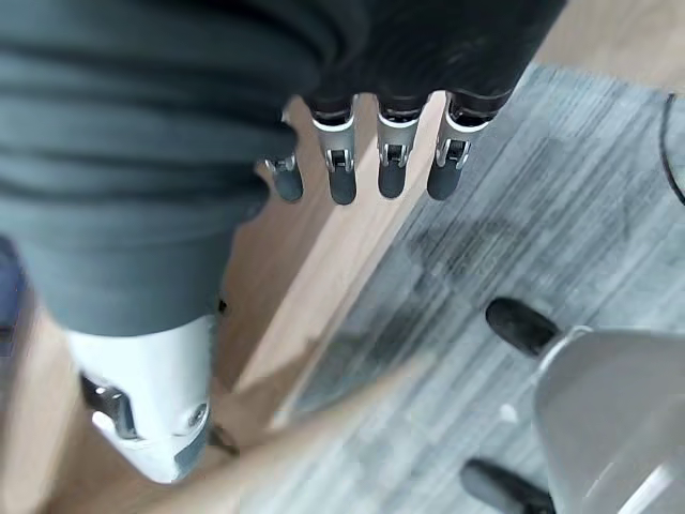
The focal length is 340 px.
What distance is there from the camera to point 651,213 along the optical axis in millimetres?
488

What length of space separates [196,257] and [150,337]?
0.86 inches

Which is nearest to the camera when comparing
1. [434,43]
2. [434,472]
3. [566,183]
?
[434,43]

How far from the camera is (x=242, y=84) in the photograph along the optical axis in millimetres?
49

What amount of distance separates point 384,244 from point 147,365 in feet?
1.88

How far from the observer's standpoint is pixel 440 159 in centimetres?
15.4

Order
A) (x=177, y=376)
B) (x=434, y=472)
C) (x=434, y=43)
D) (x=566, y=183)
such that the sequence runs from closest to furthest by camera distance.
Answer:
(x=434, y=43), (x=177, y=376), (x=566, y=183), (x=434, y=472)

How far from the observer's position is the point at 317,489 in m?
0.73

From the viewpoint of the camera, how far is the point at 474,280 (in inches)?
23.28

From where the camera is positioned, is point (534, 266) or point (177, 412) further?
point (534, 266)

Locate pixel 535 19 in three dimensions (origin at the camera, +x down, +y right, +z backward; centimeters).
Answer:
(-4.6, 3.8, -6.1)

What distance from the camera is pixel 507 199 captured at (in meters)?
0.57

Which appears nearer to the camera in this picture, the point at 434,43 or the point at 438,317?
the point at 434,43

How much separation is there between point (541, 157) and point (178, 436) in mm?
641

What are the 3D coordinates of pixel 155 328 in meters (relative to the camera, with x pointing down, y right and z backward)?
(0.011, -0.034, -0.069)

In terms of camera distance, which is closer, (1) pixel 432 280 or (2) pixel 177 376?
(2) pixel 177 376

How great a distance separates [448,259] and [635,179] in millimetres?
283

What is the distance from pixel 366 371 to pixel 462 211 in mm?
352

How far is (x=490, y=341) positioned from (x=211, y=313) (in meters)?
0.60

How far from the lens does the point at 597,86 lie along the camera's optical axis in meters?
0.51

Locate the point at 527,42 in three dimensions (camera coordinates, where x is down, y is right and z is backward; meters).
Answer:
(-0.045, 0.039, -0.066)

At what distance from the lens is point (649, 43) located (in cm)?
39.1

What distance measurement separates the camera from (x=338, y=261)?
2.100 ft
